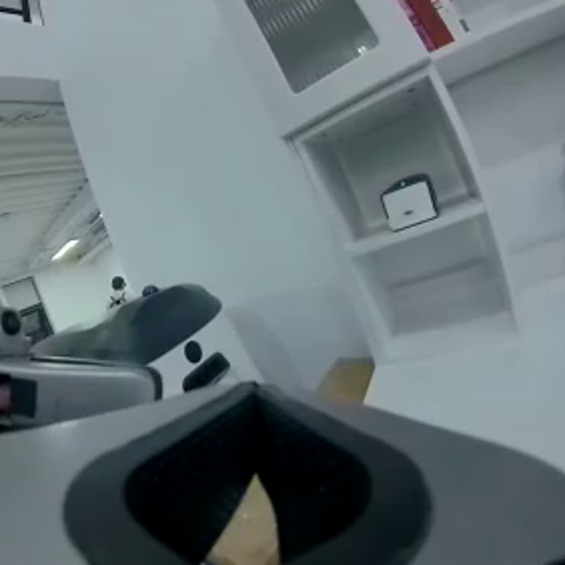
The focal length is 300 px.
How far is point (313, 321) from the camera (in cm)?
94.4
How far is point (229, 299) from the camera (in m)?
1.100
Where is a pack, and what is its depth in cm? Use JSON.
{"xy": [409, 203], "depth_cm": 51.1}
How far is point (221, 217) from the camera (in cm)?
103.1
